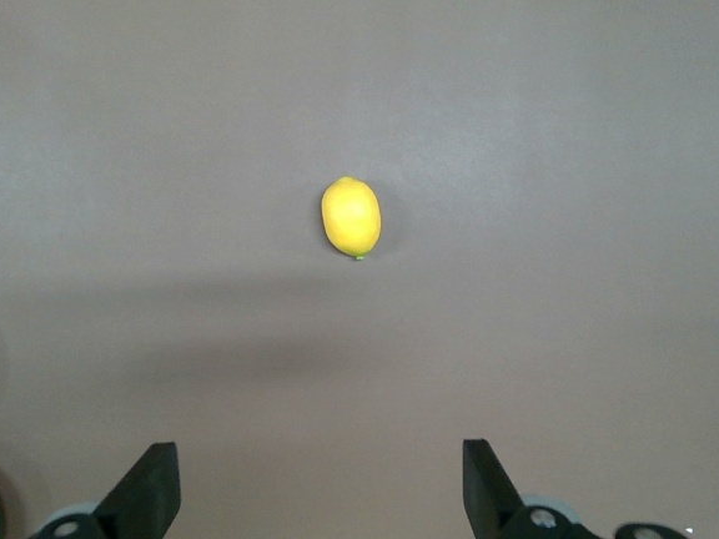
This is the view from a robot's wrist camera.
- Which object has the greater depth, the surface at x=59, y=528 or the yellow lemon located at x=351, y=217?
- the yellow lemon located at x=351, y=217
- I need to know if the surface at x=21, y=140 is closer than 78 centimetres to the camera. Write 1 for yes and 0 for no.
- 1
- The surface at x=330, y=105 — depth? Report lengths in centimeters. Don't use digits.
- fifty-four centimetres
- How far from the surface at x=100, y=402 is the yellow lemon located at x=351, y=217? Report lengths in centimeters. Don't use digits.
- thirty-eight centimetres
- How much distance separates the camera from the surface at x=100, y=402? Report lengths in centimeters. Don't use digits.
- fifty-eight centimetres
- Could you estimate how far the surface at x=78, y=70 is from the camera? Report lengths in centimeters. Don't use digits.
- fifty-three centimetres
